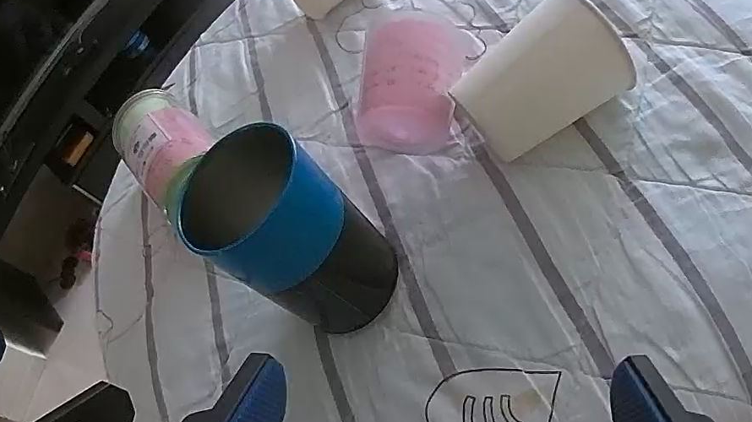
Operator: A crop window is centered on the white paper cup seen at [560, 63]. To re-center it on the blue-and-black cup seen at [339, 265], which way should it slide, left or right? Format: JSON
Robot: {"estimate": "left"}
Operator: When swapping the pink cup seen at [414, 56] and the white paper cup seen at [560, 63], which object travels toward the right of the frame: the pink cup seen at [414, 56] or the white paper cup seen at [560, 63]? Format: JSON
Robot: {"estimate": "the pink cup"}
